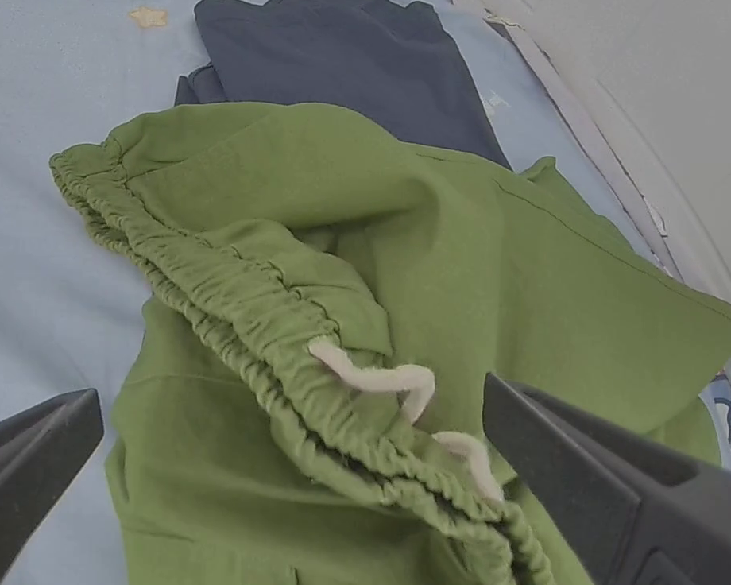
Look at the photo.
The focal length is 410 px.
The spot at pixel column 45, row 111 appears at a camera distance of 18.3 cm.
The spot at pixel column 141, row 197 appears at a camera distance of 15.4 cm.
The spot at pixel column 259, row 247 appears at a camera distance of 14.0 cm.
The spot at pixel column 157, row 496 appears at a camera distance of 10.7 cm.
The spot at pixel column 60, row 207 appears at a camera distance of 16.9 cm.
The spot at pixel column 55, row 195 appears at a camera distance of 16.9 cm.
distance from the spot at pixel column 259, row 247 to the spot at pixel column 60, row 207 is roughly 12.2 cm
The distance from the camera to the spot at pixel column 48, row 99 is 18.6 cm.
